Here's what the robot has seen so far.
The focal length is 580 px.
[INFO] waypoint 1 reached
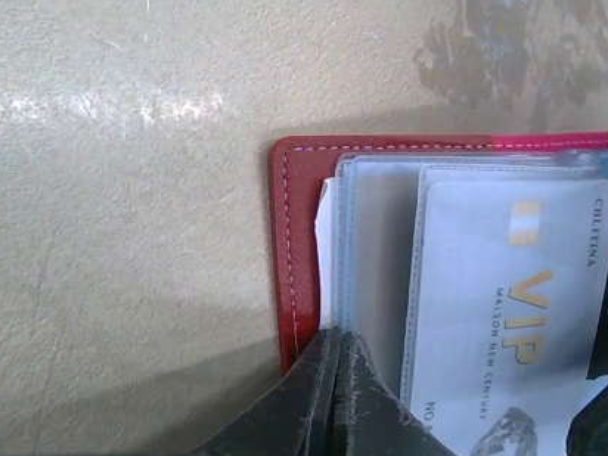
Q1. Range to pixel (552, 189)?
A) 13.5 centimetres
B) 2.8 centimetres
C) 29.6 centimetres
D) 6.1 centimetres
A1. A

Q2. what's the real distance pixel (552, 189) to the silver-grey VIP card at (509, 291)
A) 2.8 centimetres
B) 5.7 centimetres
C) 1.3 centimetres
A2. A

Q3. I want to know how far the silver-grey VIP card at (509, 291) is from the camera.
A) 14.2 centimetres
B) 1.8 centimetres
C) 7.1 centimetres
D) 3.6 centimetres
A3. A

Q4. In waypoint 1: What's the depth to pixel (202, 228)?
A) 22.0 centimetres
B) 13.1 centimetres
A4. B

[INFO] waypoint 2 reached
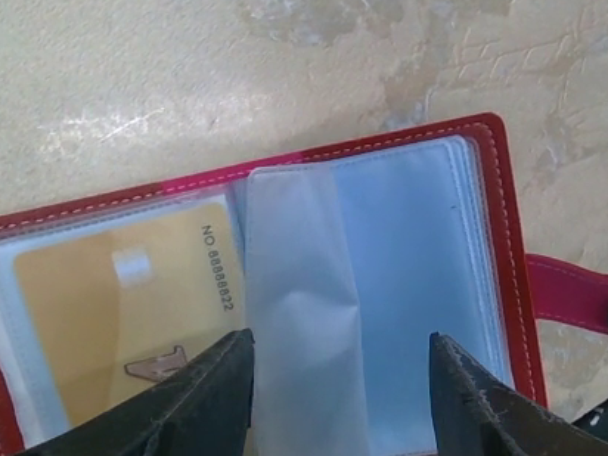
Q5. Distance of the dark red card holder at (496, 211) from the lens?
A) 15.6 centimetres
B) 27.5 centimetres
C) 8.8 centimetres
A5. A

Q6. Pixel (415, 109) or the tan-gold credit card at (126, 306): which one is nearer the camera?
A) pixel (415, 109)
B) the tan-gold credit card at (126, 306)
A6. B

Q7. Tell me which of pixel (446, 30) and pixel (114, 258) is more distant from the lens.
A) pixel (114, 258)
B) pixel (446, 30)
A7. B

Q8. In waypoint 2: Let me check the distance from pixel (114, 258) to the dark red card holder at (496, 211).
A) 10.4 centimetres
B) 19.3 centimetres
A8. A

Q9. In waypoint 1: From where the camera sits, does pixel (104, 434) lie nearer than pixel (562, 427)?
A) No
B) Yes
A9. B

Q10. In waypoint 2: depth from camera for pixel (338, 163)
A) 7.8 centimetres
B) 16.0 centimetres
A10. B

